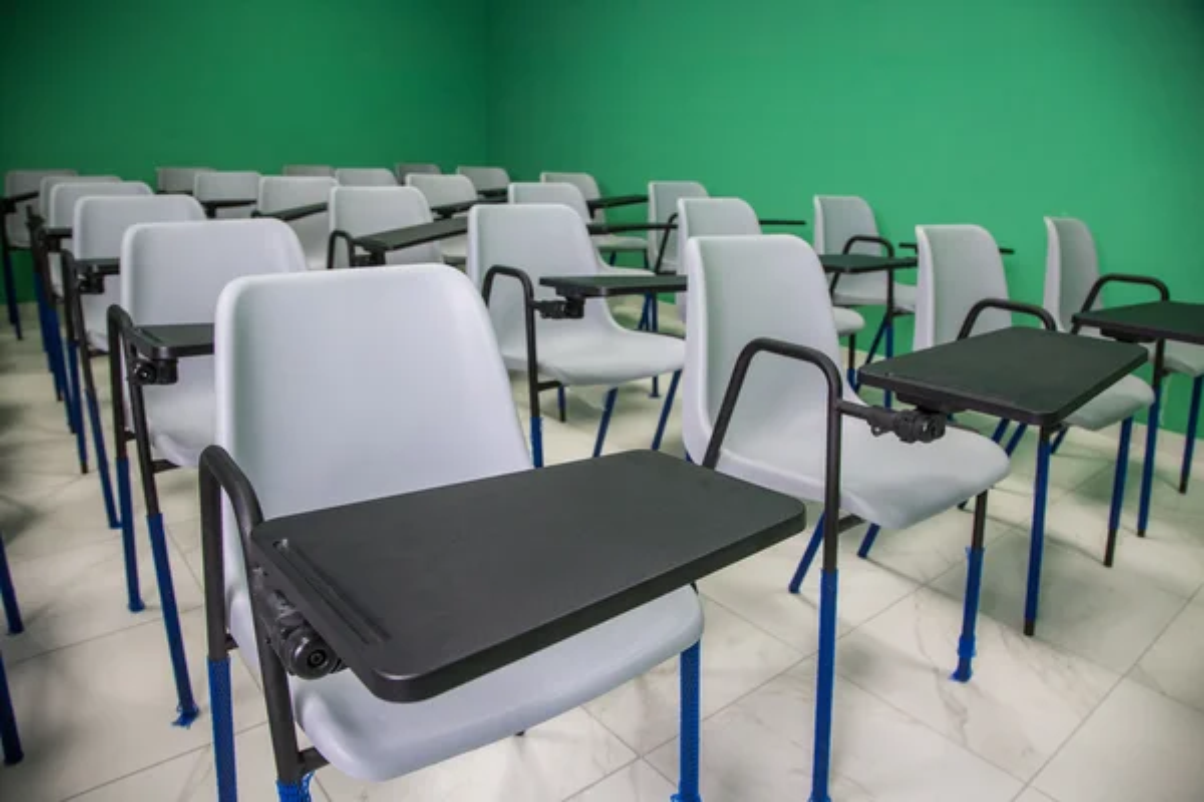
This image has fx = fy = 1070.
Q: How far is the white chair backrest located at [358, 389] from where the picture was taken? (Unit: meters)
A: Somewhere near 1.317 meters.
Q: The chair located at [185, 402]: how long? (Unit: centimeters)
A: 90.0 centimeters end to end.
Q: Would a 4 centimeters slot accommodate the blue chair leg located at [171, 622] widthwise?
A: Yes
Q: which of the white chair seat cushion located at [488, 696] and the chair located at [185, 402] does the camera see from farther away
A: The chair sits farther back.
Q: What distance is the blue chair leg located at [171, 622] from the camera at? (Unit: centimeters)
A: The camera is 166.6 centimeters from the blue chair leg located at [171, 622].
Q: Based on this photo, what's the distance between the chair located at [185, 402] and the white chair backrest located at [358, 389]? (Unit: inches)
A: It comes to 30.7 inches.
